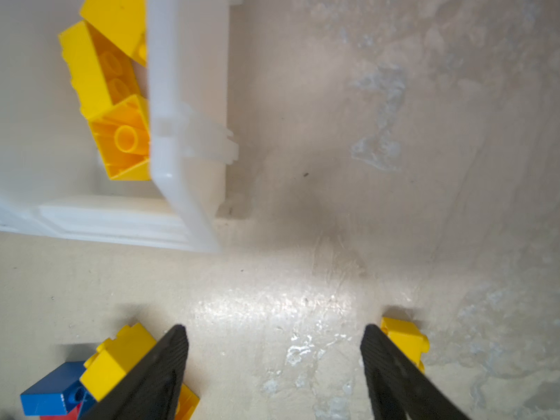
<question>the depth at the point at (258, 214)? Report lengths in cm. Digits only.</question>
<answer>16.0</answer>
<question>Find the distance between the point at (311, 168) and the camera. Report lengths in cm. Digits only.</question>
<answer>15.2</answer>
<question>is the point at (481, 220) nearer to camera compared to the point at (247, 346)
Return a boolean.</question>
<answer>true</answer>
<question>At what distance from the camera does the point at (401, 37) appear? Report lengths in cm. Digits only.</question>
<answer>13.7</answer>
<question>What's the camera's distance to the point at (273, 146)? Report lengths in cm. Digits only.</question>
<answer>15.4</answer>
